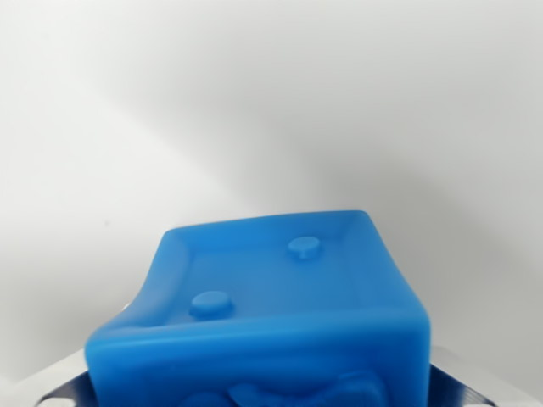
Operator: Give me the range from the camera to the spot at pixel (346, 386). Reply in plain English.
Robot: The camera's distance to the spot at pixel (346, 386) comes out to 73 mm.
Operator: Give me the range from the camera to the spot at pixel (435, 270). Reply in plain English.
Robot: The camera's distance to the spot at pixel (435, 270) comes out to 119 mm.
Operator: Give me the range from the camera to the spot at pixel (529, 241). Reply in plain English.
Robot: The camera's distance to the spot at pixel (529, 241) comes out to 116 mm.
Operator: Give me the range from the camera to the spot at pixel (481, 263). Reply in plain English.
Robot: The camera's distance to the spot at pixel (481, 263) comes out to 118 mm.
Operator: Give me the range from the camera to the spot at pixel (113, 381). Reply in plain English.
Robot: The camera's distance to the spot at pixel (113, 381) comes out to 74 mm.
